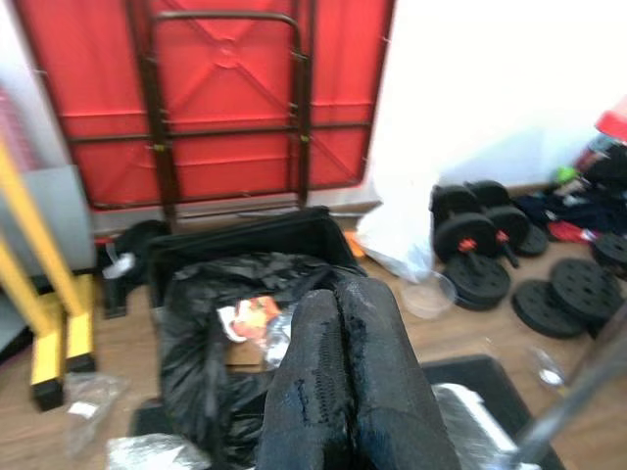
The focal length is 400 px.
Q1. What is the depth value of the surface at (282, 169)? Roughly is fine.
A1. The depth is 119 centimetres.

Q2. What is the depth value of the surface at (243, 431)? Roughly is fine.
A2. The depth is 77 centimetres.

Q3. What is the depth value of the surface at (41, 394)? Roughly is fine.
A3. The depth is 87 centimetres.

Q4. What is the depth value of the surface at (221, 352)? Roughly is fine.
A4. The depth is 78 centimetres.

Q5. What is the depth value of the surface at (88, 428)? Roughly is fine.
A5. The depth is 84 centimetres.

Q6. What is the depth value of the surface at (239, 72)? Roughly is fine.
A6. The depth is 98 centimetres.

